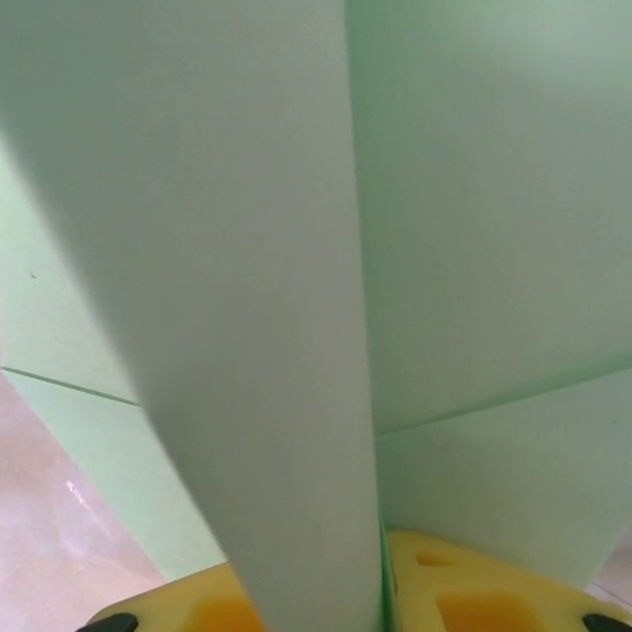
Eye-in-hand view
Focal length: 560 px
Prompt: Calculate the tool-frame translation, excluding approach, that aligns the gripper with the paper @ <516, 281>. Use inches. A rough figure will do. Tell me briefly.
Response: Go 1 inch right and 2 inches up.

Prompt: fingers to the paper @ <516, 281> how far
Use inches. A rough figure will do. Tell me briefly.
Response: About 2 inches.

